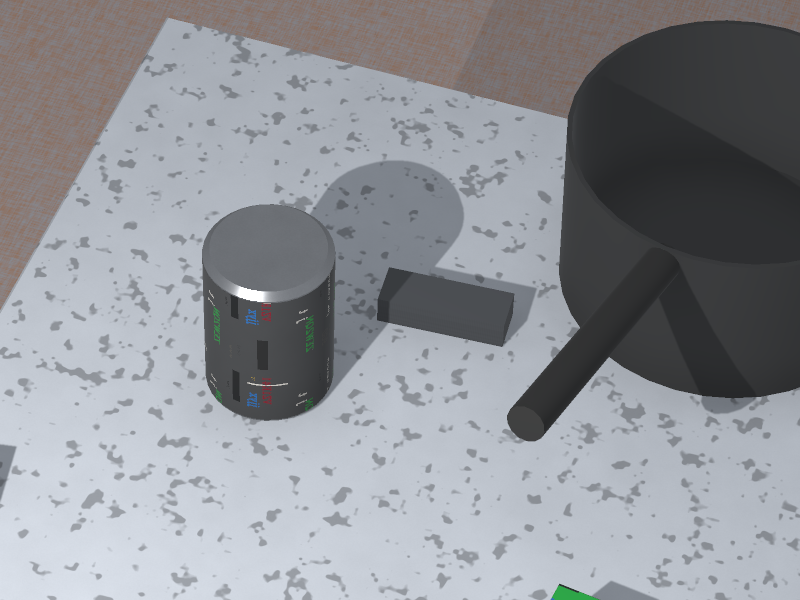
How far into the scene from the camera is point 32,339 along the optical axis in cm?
180.8

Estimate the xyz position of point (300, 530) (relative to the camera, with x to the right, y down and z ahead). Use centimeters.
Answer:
(-5.5, 12.8, 172.0)

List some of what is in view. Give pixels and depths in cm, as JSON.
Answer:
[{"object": "block", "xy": [445, 307], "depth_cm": 180.8}]

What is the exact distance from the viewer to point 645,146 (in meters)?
1.895

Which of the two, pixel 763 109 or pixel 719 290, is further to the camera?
pixel 763 109

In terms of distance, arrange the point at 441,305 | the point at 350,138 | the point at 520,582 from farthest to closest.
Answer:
the point at 350,138 > the point at 441,305 > the point at 520,582

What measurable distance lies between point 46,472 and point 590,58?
64.74 inches

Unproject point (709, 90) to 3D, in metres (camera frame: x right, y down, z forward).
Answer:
(0.188, -0.127, 1.875)

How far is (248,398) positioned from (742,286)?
0.286 m

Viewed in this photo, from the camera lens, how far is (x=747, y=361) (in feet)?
5.799

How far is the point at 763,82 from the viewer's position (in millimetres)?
1866

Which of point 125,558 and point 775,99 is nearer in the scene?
point 125,558

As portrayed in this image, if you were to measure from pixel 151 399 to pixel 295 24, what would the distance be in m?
1.580

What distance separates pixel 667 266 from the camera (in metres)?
1.706

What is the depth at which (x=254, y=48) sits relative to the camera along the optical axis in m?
1.977

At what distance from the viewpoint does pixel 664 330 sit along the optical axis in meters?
1.762

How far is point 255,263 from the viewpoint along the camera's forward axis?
1.704 metres

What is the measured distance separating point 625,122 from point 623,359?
6.18 inches
